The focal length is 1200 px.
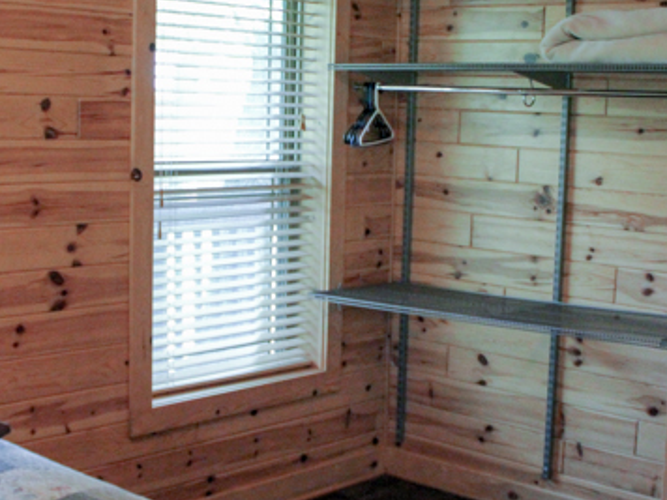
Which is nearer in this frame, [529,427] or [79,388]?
[79,388]

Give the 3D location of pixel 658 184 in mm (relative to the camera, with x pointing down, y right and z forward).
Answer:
(-218, 1080, 4002)

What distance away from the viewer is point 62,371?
11.9 feet

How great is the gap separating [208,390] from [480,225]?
1184 mm

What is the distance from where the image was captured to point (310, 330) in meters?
4.52

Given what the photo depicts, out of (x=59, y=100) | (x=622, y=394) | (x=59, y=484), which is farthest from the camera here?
(x=622, y=394)

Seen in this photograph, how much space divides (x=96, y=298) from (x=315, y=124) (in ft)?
3.89

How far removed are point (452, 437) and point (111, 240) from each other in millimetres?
1651

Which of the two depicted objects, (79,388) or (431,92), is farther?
(431,92)

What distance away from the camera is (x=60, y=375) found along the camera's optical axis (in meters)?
3.61

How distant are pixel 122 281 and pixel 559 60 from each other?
5.05 feet

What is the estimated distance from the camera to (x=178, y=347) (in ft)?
13.2

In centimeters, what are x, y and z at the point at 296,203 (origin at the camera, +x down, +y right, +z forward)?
(-17, -13, 443)

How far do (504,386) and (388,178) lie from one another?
92cm

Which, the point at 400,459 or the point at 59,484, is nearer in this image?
the point at 59,484

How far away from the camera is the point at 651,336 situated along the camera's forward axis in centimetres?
360

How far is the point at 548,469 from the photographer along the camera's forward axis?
14.2ft

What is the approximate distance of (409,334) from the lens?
4.75m

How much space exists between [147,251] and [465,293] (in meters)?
1.31

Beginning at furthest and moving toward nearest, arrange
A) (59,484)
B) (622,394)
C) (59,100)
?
(622,394) → (59,100) → (59,484)

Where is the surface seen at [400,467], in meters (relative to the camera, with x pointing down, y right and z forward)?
(0.86, 0.26, 4.78)

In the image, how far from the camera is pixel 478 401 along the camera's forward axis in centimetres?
454

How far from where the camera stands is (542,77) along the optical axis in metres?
4.00
